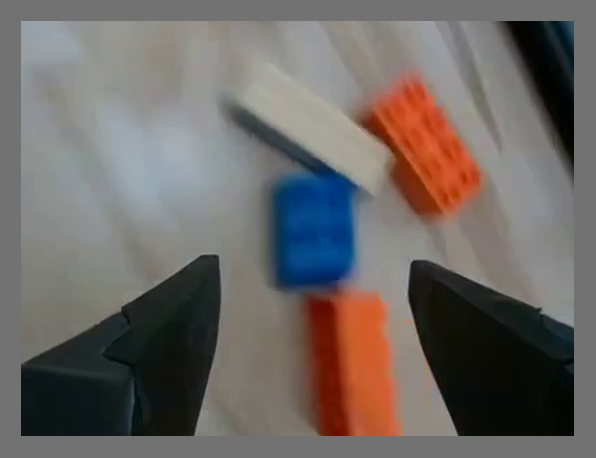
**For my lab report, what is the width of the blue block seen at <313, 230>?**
Something like 3.6 cm.

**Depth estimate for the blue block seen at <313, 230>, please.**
It's roughly 18.5 cm from the lens.

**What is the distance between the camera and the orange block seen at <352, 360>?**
17.5 cm, roughly.

